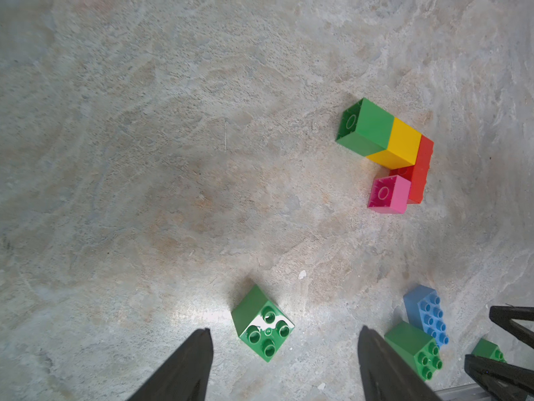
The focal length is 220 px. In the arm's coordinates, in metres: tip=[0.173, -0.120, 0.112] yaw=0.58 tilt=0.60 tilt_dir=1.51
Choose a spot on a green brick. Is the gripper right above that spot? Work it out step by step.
Green brick: pixel (264, 326)
Going straight down, the gripper lands at: (240, 275)
Gap right in the picture ≈ 0.010 m
Gap up in the picture ≈ -0.026 m
Picture right, in the arm's axes = (cos(yaw), sin(yaw)) = (cos(0.58), sin(0.58)) = (0.836, 0.548)
Picture up, in the arm's axes = (-sin(yaw), cos(yaw)) = (-0.548, 0.836)
Move = gap right × picture right + gap up × picture up = 0.010 × (0.836, 0.548) + (-0.026) × (-0.548, 0.836) = (0.023, -0.016) m
Target = tip + move = (0.173, -0.120) + (0.023, -0.016) = (0.196, -0.136) m
Length of the move = √(0.023² + (-0.016)²) = 0.028 m
Lined up (within 0.02 m)? 0.028 ≥ 0.02, so no
